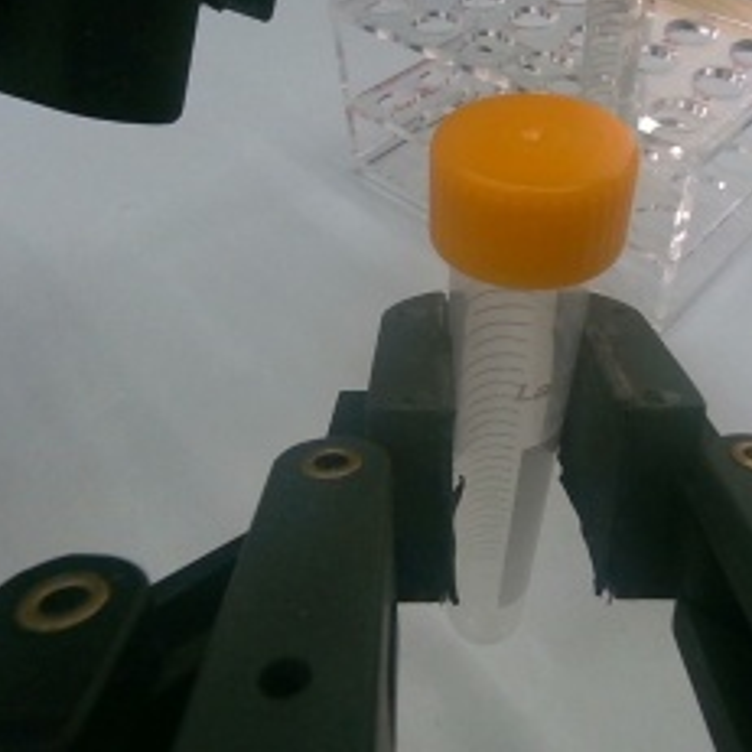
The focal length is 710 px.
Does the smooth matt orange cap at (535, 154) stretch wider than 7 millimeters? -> Yep
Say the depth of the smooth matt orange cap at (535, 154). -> 6.0 centimeters
